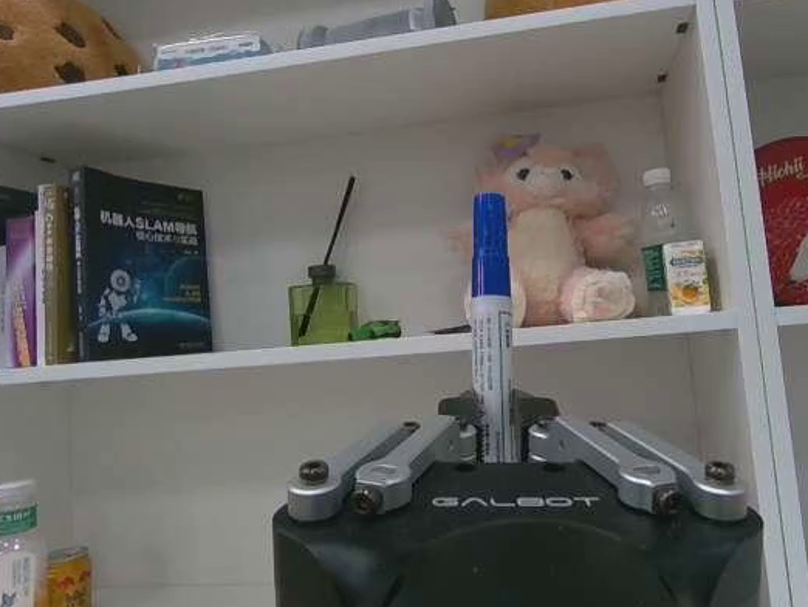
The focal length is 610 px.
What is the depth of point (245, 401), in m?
0.90
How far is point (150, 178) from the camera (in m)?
0.95
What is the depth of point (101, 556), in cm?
90.5
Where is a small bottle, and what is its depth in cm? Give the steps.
Location: (336, 305)
Edge pixels: (290, 305), (356, 305)
Apparent size = 356 − 290 = 66 px
True size ≈ 9.5 cm
Depth = focal length × true size ÷ apparent size = 610 × 9.5 ÷ 66 = 87.8 cm
